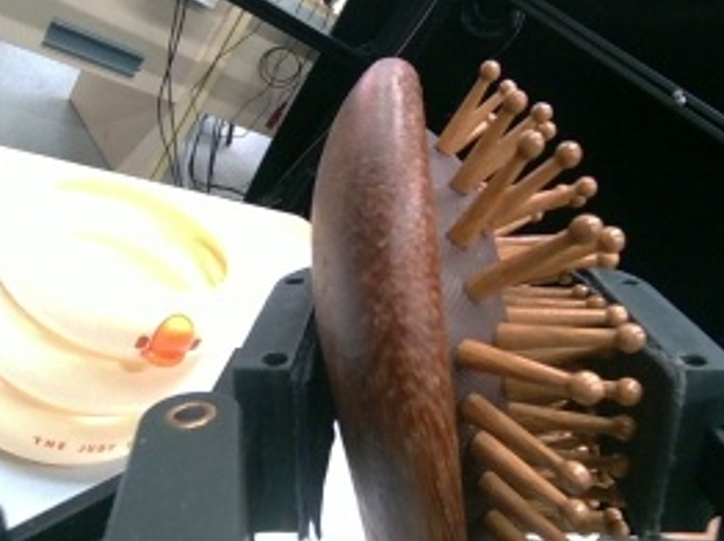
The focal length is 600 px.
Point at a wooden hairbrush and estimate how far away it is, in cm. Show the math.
Position in the image: (462, 338)
Edge pixels: (322, 335), (643, 330)
Apparent span = √((643 − 322)² + (335 − 330)²) = 321 px
Real span ≈ 4.5 cm
Distance = focal length × real span ÷ apparent span = 600 × 4.5 ÷ 321 = 8.4 cm
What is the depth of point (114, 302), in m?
0.215
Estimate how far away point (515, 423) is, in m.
0.083
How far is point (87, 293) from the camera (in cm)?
21.2
